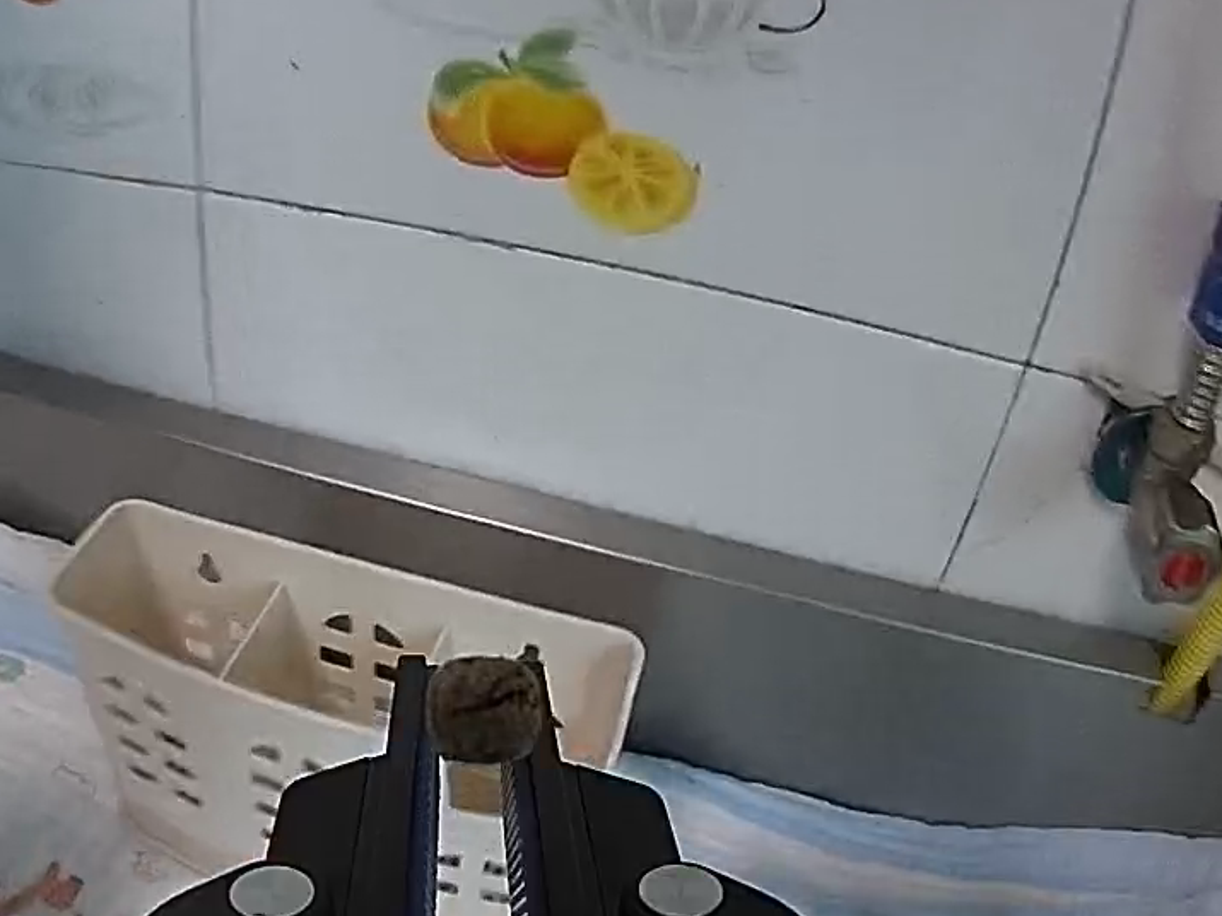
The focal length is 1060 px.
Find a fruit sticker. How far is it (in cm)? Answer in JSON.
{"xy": [520, 110], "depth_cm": 35.8}
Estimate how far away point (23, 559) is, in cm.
51.1
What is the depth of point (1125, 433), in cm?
32.8
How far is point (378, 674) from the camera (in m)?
0.387
